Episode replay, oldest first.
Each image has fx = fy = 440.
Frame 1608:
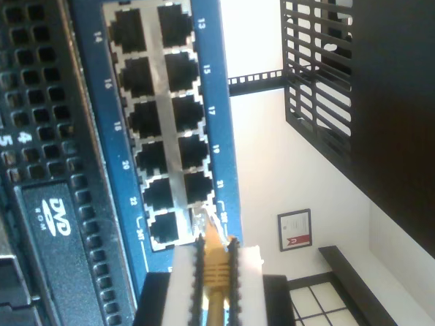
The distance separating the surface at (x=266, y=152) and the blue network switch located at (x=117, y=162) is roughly 347 centimeters.
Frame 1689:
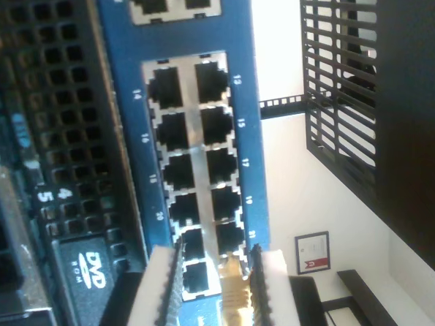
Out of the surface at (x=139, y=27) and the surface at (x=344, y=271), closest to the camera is the surface at (x=139, y=27).
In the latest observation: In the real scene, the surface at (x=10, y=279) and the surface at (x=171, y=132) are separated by 6 centimeters, point to point.
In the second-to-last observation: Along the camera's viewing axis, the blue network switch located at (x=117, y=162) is 15 centimeters out.
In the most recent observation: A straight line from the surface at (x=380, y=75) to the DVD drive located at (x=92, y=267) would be 30 centimeters long.
